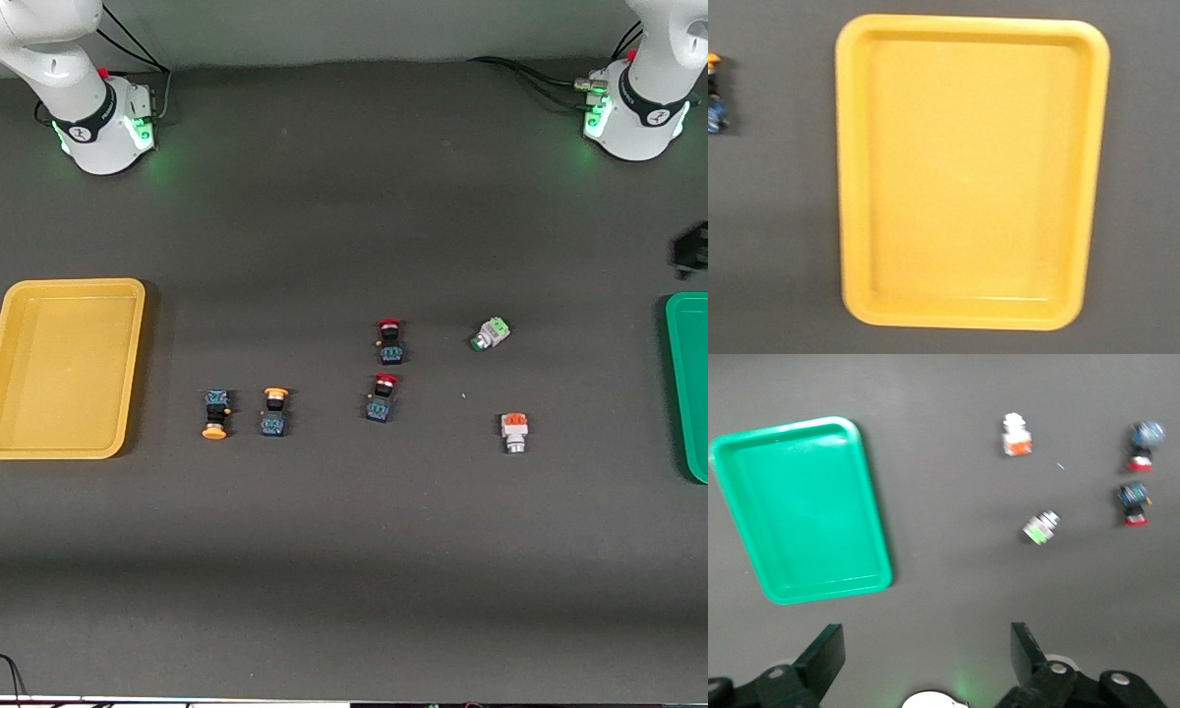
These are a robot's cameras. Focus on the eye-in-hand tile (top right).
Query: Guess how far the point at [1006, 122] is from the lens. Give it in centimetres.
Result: approx. 56.1 centimetres
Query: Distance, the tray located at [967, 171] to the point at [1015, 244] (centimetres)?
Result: approx. 10.1 centimetres
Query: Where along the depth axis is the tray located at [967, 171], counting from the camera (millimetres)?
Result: approx. 573 millimetres
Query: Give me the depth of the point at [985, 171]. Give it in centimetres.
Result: approx. 57.4 centimetres
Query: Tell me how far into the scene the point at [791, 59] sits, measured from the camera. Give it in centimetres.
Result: approx. 55.2 centimetres
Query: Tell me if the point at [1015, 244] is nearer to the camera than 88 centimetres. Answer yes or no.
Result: yes
